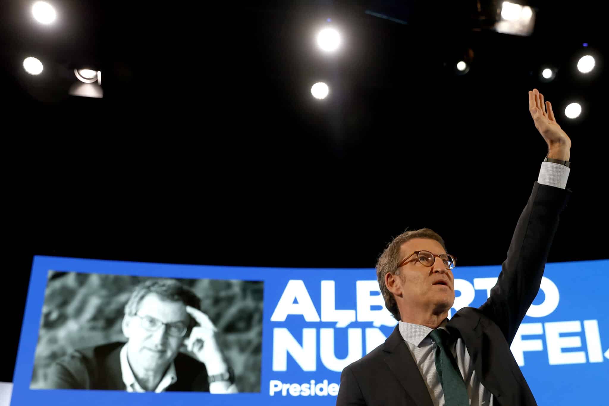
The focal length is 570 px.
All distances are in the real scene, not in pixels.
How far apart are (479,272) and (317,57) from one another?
7.40ft

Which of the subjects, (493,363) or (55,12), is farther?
(55,12)

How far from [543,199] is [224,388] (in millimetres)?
3634

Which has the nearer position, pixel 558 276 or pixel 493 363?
pixel 493 363

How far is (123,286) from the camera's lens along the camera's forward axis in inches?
193

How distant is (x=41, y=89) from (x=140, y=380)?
8.14 feet

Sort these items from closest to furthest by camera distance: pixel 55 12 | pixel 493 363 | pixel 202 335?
pixel 493 363
pixel 55 12
pixel 202 335

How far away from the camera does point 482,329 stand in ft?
5.27

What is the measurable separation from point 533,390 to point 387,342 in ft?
10.6

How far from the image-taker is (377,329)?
15.9 ft

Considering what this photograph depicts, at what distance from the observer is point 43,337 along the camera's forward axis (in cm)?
460

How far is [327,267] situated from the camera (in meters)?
5.57

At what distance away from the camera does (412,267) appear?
186 centimetres

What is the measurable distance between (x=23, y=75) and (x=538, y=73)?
13.4ft

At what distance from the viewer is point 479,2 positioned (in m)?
4.00

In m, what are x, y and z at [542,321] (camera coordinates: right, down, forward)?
(1.89, 0.94, 4.55)

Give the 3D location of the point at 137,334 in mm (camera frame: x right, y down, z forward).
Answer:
(-1386, 1089, 4738)

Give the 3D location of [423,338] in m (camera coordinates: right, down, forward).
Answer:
(0.35, 0.40, 1.67)

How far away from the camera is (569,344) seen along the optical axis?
4383mm

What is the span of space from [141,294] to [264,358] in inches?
46.4

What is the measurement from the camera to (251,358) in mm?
4797

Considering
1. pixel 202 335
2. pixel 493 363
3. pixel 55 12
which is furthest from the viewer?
pixel 202 335

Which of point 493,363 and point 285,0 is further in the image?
point 285,0
